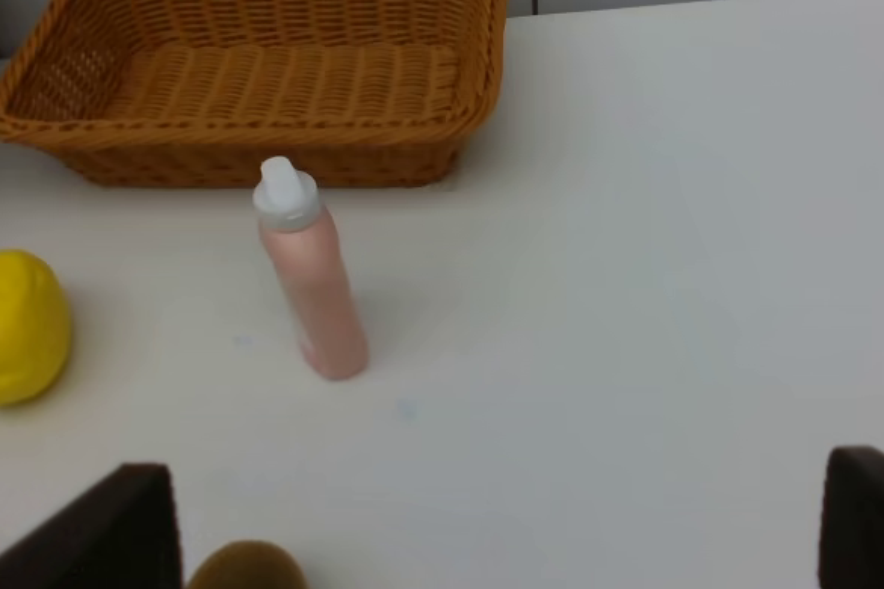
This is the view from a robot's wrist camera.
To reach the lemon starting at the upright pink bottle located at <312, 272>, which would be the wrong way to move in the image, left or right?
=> Right.
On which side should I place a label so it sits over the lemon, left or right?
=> Left.
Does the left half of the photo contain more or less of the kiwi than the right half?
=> More.
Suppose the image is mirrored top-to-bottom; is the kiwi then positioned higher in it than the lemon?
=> Yes.
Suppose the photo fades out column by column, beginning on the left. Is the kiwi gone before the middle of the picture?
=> Yes.
